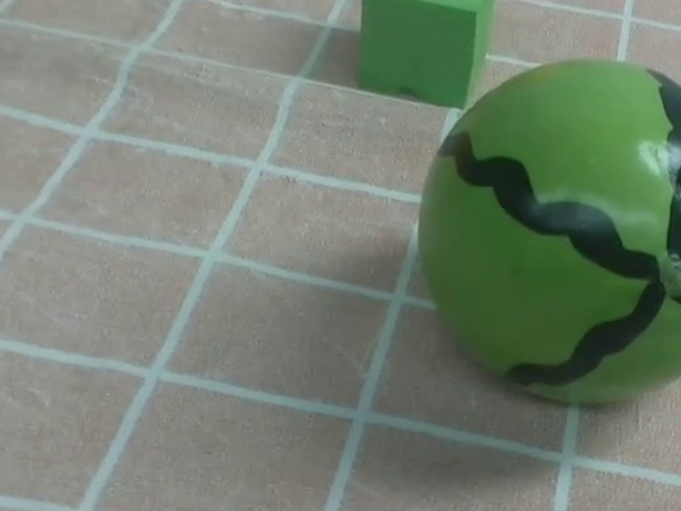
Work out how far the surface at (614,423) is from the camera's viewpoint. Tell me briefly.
Somewhere near 26.8 cm.
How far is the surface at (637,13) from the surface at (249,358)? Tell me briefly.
~20.9 cm
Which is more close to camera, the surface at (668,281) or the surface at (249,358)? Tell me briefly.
Closer: the surface at (668,281)
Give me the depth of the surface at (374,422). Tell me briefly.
Depth: 26.7 cm.
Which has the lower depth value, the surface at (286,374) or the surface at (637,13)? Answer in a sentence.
The surface at (286,374) is in front.
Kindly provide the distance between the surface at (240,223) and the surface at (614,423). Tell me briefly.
11.2 cm or so.
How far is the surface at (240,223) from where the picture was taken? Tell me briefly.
Depth: 31.5 cm.
